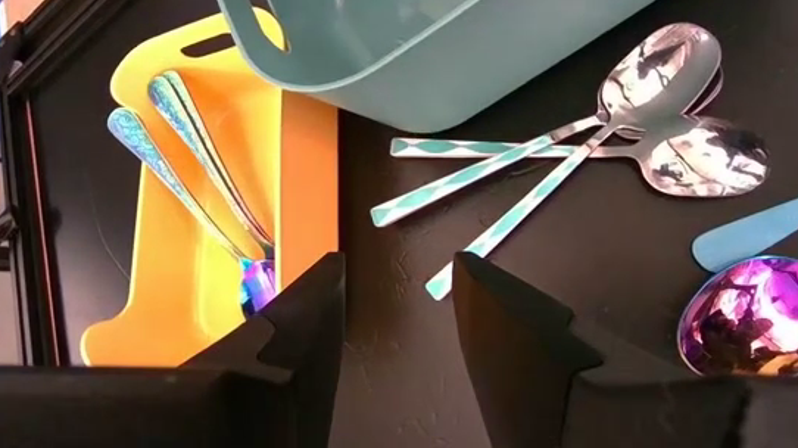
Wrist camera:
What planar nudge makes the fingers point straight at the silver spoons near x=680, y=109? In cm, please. Right by 13.5 cm / up by 1.6 cm
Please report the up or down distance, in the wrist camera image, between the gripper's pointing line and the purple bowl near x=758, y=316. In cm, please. Down by 4.7 cm
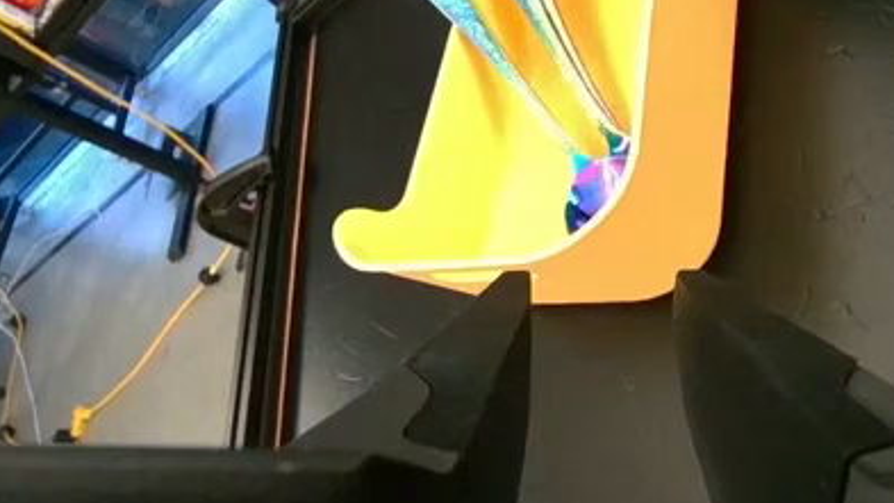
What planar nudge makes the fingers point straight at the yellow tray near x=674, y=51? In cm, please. Right by 3.4 cm / up by 1.2 cm
